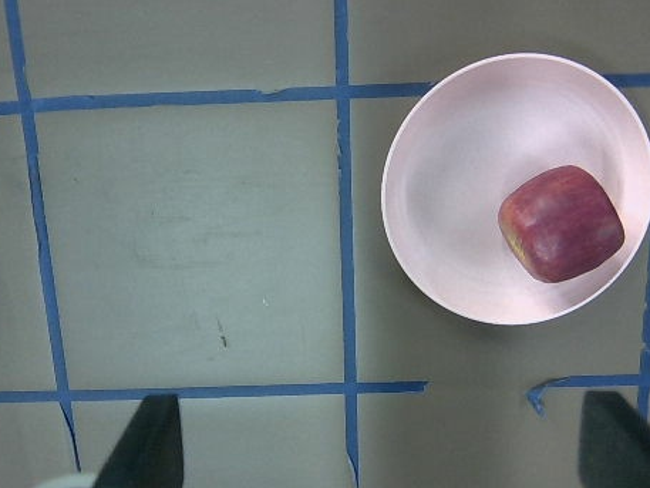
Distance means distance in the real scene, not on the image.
Now find how far the spot at pixel 569,387 is from the spot at pixel 293,487.
=> The actual distance between the spot at pixel 293,487 and the spot at pixel 569,387 is close to 24.1 cm.
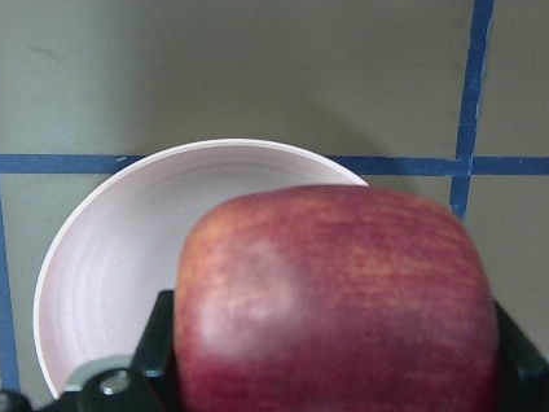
Now find how far the spot at pixel 547,30 is from the spot at pixel 33,7.
=> The actual distance between the spot at pixel 33,7 and the spot at pixel 547,30 is close to 24.2 cm.
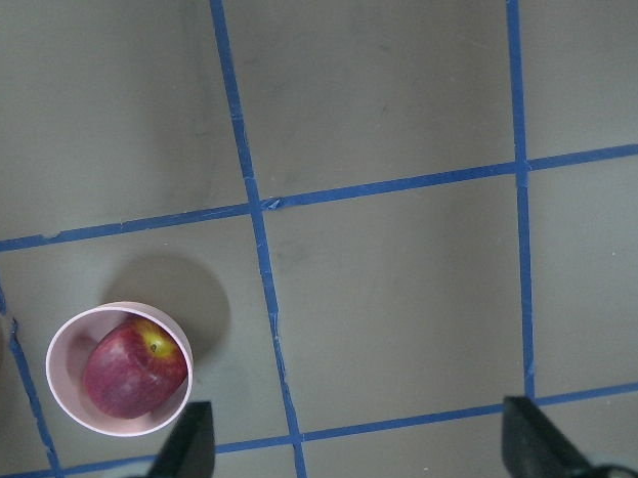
Now find how far the spot at pixel 308,123 is from the spot at pixel 33,166.
=> The actual distance between the spot at pixel 33,166 and the spot at pixel 308,123 is close to 23.2 cm.
